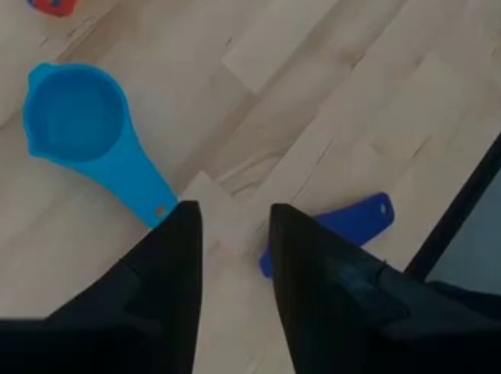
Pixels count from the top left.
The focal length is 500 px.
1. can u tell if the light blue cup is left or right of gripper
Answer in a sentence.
For alignment with the light blue cup, the direction of travel is left.
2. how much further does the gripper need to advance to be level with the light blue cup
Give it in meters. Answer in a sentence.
Along the gripper's pointing direction, the light blue cup lies ahead of the fingertips by 0.244 metres.
